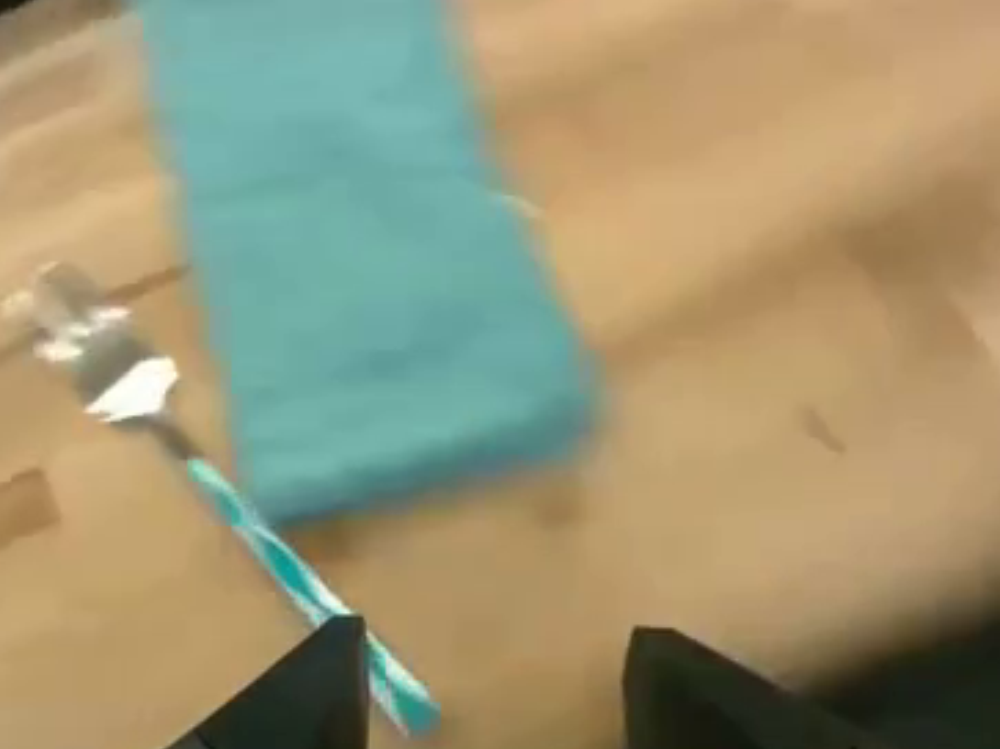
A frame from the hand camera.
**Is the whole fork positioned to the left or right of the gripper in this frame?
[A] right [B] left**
B

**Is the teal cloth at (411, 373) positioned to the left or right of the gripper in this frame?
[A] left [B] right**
A

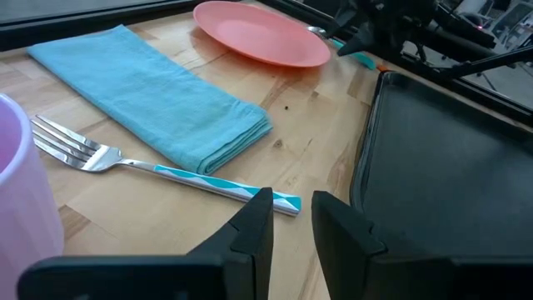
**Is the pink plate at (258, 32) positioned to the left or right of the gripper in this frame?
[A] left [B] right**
A

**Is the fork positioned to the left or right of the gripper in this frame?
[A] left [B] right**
A

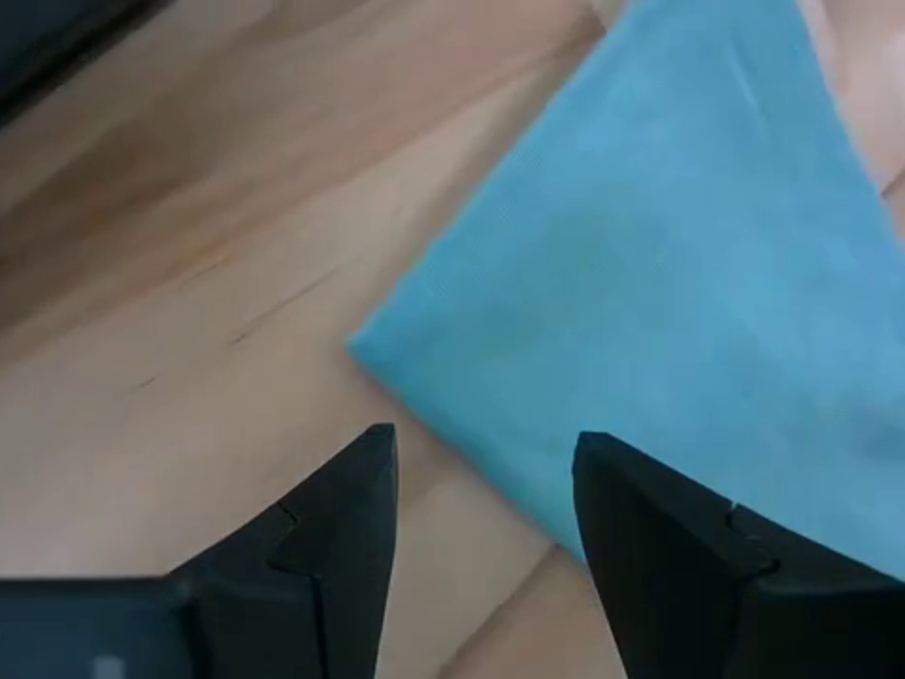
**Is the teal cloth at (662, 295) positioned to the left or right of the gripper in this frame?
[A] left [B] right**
B

